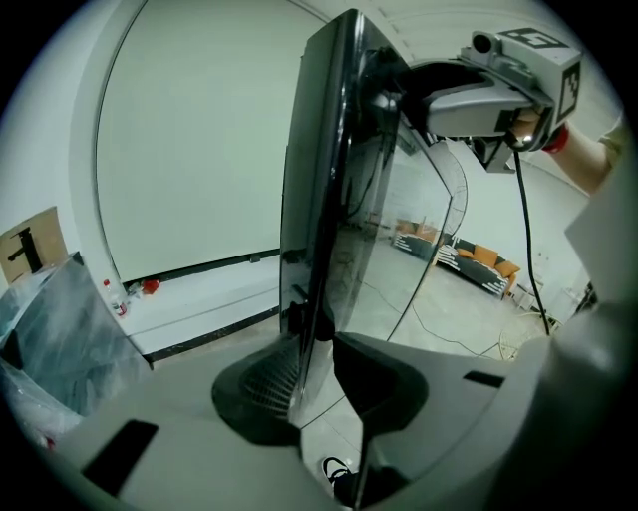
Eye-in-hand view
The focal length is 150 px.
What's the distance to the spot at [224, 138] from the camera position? ~24.0 inches
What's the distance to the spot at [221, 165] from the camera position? ~26.4 inches
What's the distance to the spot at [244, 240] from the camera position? ~37.4 inches
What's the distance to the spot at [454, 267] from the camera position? ~90.6 inches
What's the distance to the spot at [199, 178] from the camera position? ~24.6 inches
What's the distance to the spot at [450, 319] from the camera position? ~51.9 inches
